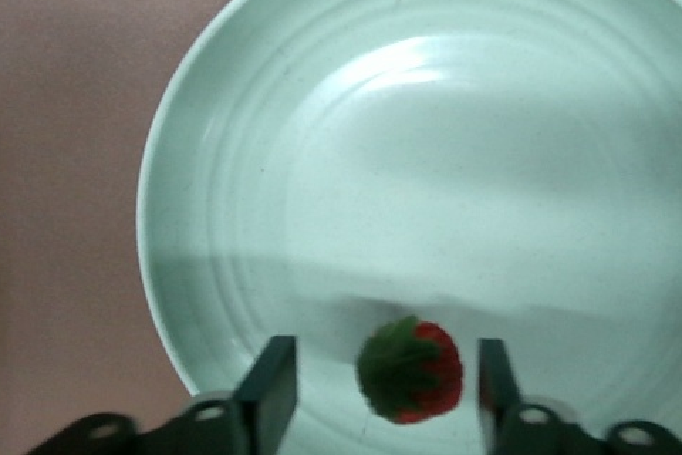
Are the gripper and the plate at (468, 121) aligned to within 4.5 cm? No
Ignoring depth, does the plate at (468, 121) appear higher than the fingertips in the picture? Yes
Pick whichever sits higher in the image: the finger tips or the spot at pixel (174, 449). The finger tips
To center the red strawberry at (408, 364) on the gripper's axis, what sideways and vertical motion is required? Right by 0.6 cm and up by 0.2 cm
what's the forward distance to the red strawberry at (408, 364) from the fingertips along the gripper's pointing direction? 1.0 cm
